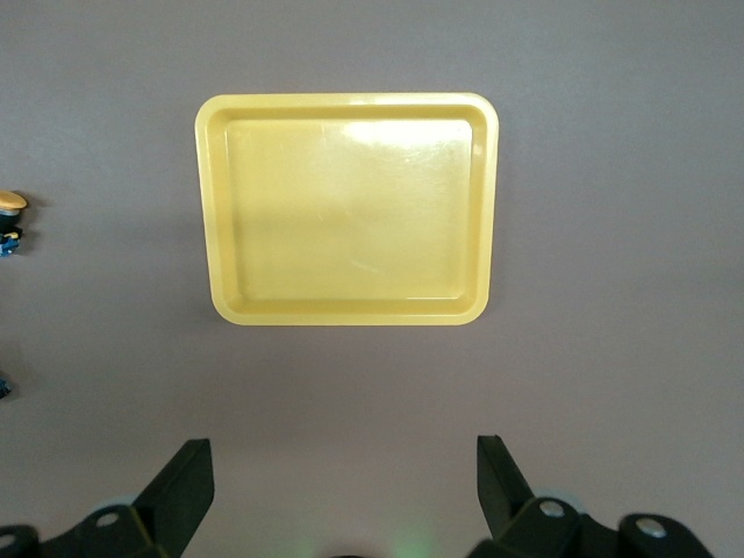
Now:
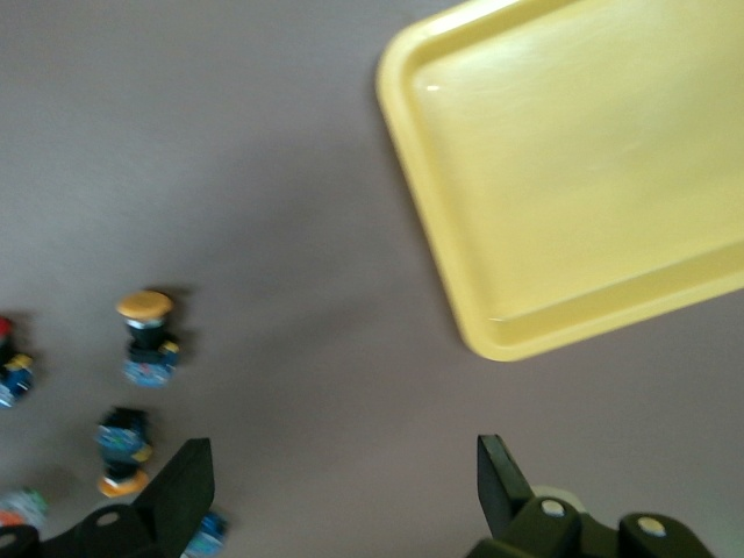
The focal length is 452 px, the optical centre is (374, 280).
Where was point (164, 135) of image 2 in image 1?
[62, 99]
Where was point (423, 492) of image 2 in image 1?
[165, 414]
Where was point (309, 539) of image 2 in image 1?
[69, 427]
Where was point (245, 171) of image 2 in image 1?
[107, 141]
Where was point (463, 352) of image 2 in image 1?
[216, 314]
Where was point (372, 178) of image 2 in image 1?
[186, 175]
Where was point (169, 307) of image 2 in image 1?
[22, 206]
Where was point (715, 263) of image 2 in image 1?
[384, 308]
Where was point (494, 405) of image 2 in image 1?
[230, 361]
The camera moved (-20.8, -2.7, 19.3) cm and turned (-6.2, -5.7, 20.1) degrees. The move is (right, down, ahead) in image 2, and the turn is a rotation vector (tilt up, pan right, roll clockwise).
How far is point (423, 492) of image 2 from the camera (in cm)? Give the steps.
In image 1: (165, 414)
Lens distortion: small
With the camera's turn undone = (165, 414) rotated by (6.2, 5.7, -20.1) degrees = (268, 411)
Shift in x = 268 - 423 = -155 px
Pixels from centre = 268 - 374 = -106 px
Depth = (focal length · move right - pixels from centre · move ahead) / shift = (452 · (-20.8) - (-106) · 19.3) / (-155) = (-9401.6 - (-2045.8)) / (-155) = -7355.8 / (-155) = 47.5 cm
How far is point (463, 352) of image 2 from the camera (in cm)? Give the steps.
In image 1: (216, 314)
Lens distortion: small
With the camera's turn undone = (216, 314) rotated by (6.2, 5.7, -20.1) degrees = (277, 308)
Shift in x = 277 - 463 = -186 px
Pixels from centre = 277 - 374 = -97 px
Depth = (focal length · move right - pixels from centre · move ahead) / shift = (452 · (-20.8) - (-97) · 19.3) / (-186) = (-9401.6 - (-1872.1)) / (-186) = -7529.5 / (-186) = 40.5 cm
